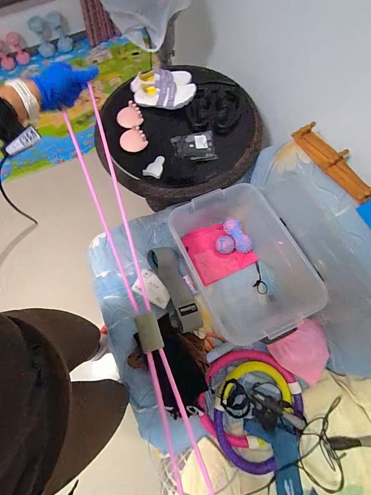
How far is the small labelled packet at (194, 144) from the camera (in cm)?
97.4
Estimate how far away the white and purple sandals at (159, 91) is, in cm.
108.4
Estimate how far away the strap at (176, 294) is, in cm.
98.2
